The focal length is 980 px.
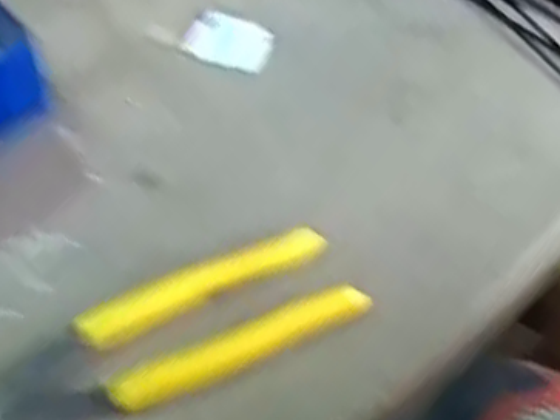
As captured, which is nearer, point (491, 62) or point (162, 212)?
point (162, 212)

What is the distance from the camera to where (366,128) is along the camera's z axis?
19.38 inches

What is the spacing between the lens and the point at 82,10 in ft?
1.901

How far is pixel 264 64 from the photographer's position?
1.728 feet

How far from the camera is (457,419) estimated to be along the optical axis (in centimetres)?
24.9

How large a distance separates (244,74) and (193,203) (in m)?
0.101

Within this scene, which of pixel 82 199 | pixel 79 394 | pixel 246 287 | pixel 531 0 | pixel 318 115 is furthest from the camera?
pixel 531 0

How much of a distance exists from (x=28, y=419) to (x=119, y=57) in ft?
0.774

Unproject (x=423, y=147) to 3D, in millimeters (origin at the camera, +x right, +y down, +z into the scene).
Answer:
(71, -31, 481)

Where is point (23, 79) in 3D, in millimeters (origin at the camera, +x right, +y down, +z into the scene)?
(-124, -63, 483)

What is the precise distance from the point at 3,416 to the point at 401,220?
0.187 meters

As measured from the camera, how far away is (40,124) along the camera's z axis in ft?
1.572

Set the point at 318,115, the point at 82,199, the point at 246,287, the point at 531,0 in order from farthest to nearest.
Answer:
the point at 531,0 > the point at 318,115 > the point at 82,199 > the point at 246,287

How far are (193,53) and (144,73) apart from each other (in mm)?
29

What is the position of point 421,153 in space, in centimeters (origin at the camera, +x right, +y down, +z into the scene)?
(6.9, -2.8, 47.7)

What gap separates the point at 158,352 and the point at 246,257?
60 mm

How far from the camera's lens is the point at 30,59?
485mm

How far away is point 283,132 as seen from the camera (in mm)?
495

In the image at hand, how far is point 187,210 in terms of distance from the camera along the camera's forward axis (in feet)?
1.453

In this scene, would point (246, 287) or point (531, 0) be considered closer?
point (246, 287)

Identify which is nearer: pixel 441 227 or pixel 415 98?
pixel 441 227

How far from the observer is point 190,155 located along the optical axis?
0.472m

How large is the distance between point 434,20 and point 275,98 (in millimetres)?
111
